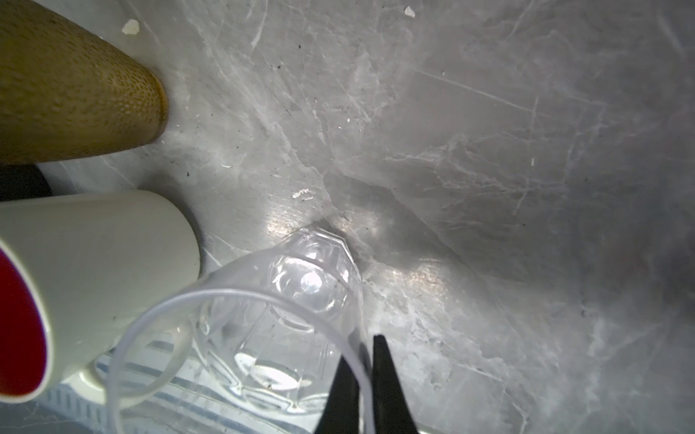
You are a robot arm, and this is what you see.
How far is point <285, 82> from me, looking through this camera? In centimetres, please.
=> 14.5
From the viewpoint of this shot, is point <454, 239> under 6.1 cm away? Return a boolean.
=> False
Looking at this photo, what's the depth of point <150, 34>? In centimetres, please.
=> 15.4
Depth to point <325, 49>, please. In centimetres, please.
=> 13.9
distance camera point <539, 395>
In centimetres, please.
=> 15.4
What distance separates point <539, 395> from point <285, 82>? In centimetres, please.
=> 24.1
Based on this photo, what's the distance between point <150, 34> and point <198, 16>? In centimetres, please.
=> 3.7
